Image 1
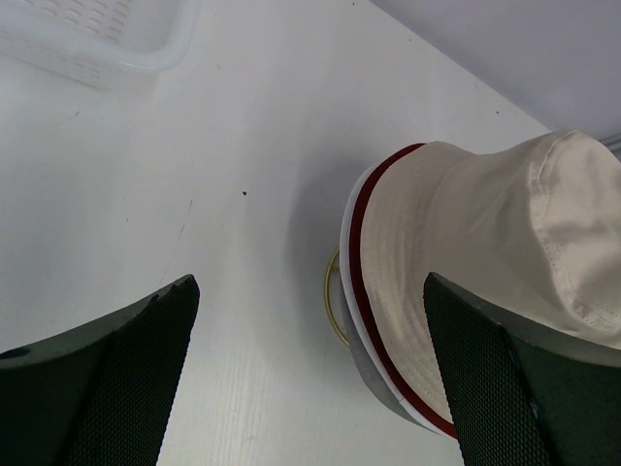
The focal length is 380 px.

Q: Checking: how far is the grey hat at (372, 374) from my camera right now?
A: 29.7 centimeters.
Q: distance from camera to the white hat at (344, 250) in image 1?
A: 30.6 centimeters.
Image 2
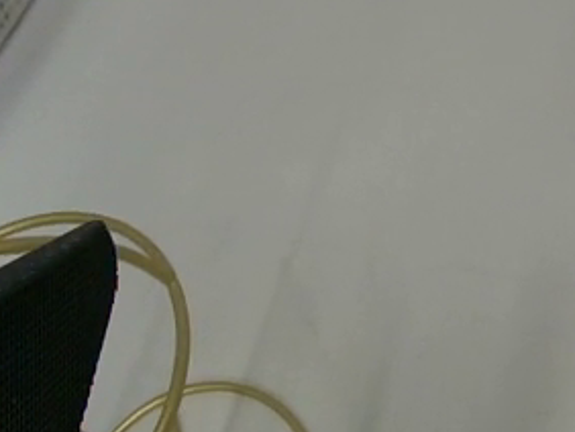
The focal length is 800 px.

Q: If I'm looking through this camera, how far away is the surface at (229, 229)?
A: 53.5 centimeters.
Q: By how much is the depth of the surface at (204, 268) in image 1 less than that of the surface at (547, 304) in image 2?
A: 9.8 centimeters.
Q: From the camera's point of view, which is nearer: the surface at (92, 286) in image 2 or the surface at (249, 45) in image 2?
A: The surface at (92, 286) in image 2.
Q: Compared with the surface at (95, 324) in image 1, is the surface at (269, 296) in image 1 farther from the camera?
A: Yes.
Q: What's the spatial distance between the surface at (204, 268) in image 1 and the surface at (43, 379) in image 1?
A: 27.8 centimeters.
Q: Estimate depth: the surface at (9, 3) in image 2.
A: 71.5 centimeters.
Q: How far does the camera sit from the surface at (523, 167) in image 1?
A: 22.8 centimeters.
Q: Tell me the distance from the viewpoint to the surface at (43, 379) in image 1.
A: 6.4 centimeters.
